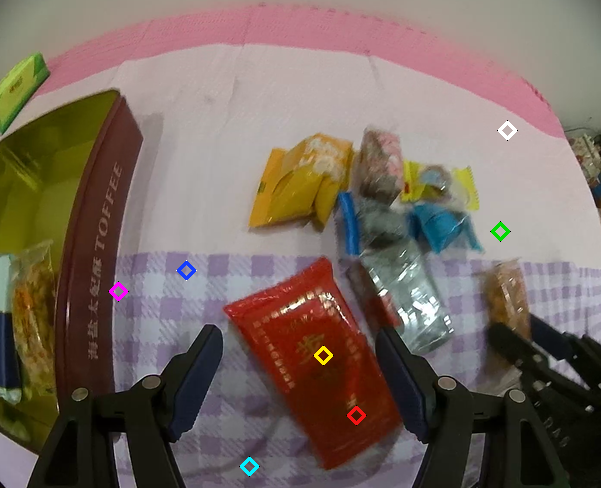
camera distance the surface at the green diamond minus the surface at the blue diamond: 3cm
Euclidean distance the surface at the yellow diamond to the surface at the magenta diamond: 13cm
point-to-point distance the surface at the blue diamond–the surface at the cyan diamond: 12cm
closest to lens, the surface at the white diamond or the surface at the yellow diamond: The surface at the yellow diamond
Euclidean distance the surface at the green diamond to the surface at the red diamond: 18cm
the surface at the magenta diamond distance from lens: 14cm
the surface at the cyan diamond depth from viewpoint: 11cm
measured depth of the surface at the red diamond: 11cm
